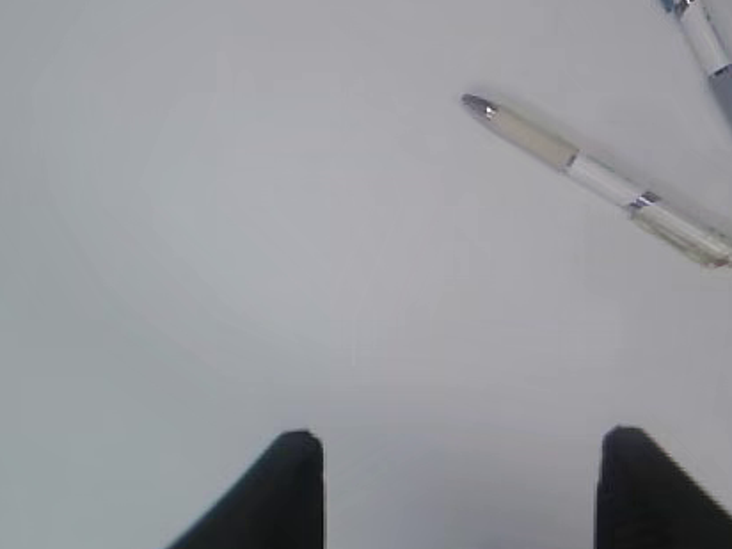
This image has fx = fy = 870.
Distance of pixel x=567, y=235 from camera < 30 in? Yes
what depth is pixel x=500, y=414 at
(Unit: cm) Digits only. 36.6
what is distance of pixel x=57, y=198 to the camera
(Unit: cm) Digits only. 37.8
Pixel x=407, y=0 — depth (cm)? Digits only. 38.0
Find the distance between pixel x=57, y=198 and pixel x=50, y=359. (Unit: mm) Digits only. 67
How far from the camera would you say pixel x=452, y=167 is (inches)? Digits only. 14.7
